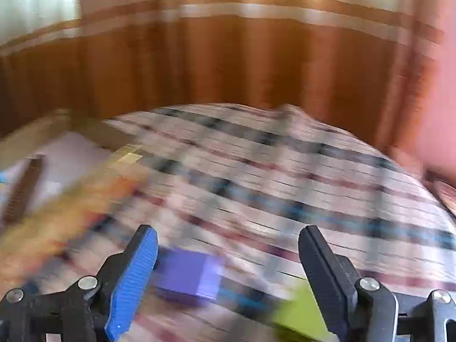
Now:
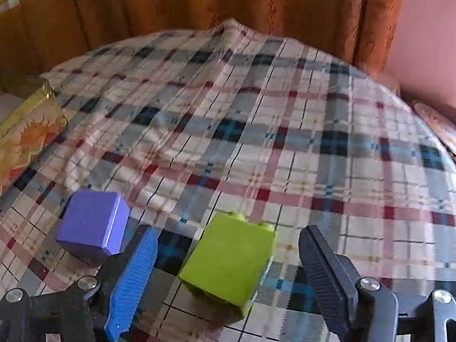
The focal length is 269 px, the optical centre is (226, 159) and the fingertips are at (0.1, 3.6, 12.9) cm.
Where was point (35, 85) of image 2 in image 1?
[117, 138]
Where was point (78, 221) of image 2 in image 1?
[174, 274]
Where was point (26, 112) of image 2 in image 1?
[117, 166]
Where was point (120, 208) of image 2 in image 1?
[210, 266]
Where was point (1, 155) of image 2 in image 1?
[89, 201]
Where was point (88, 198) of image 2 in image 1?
[182, 256]
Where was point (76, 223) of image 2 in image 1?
[173, 275]
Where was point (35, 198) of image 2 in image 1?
[118, 243]
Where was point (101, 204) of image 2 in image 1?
[193, 261]
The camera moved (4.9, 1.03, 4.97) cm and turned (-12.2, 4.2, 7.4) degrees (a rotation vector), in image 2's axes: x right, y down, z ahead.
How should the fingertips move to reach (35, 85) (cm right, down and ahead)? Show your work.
Same point in image 1: (117, 138)
Lens distortion: too large to triangulate
Depth ≈ 22.6 cm
Right of the camera ≈ -20.5 cm
Down from the camera ≈ -7.9 cm
From the fingertips = (right, down, depth) - fingertips = (-20.5, -7.9, 22.6) - (0.1, 3.6, 12.9) = (-20.6, -11.5, 9.7) cm
Between the fingers? no
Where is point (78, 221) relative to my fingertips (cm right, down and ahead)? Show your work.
Same point in image 1: (174, 274)
Lens distortion: too large to triangulate
Depth ≈ 14.0 cm
Right of the camera ≈ -8.8 cm
Down from the camera ≈ 3.7 cm
From the fingertips = (right, down, depth) - fingertips = (-8.8, 3.7, 14.0) - (0.1, 3.6, 12.9) = (-8.9, 0.1, 1.1) cm
Between the fingers? no
